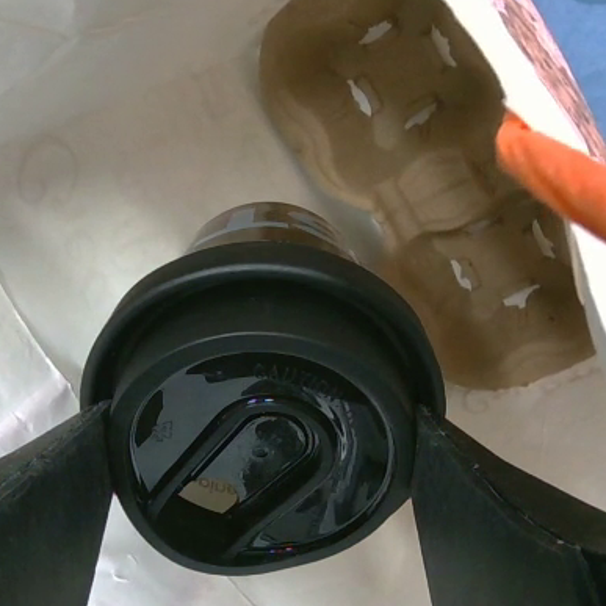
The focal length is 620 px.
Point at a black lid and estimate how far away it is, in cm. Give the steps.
Pixel: (262, 371)
Endpoints: (112, 458), (426, 342)
Size in pixels = √((426 − 112)² + (458 − 342)²) = 335 px
Physical size ≈ 7.5 cm
Distance = focal length × physical size ÷ size in pixels = 620 × 7.5 ÷ 335 = 13.9 cm
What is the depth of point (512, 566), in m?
0.081
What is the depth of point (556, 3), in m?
0.333
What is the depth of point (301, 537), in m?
0.155
